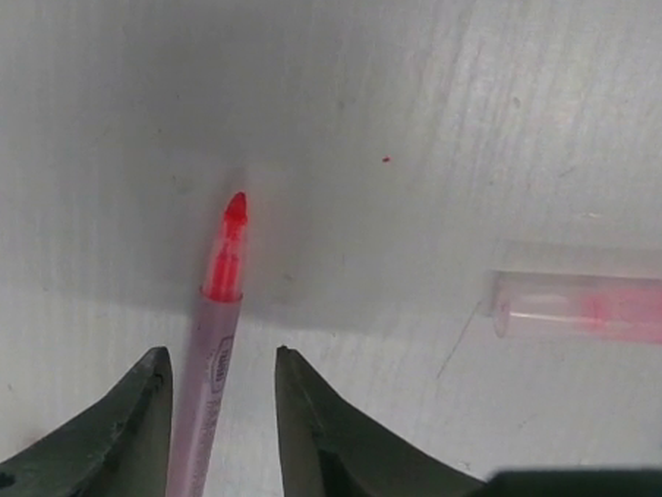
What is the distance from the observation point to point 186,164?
0.145 m

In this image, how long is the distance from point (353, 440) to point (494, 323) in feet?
0.270

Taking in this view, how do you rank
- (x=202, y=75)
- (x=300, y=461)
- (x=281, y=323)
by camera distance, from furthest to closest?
1. (x=281, y=323)
2. (x=202, y=75)
3. (x=300, y=461)

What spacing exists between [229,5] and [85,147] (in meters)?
0.046

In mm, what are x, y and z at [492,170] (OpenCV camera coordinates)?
(34, -17, 147)

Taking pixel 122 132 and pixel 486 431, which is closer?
pixel 122 132

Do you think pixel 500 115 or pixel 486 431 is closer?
pixel 500 115

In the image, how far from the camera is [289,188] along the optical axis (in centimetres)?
14.8

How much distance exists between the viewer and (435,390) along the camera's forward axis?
0.556 ft

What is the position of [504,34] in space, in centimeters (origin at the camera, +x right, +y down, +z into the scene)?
(3.4, -4.3, 13.6)

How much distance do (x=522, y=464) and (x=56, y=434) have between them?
13.9cm

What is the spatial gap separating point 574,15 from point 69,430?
121 millimetres

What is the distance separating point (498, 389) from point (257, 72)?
0.100m

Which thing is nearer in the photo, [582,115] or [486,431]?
[582,115]

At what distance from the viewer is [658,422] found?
0.173 metres

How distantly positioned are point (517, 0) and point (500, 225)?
47mm

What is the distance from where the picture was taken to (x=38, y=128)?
14.1 cm

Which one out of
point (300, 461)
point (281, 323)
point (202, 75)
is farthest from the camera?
point (281, 323)

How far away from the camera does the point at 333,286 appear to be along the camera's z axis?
0.517ft

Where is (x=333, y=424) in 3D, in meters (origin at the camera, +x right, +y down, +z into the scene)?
(0.000, 0.026, 0.094)

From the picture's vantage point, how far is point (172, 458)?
0.176 metres

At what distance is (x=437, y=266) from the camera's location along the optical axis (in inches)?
6.13

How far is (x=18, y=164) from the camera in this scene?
0.475 ft
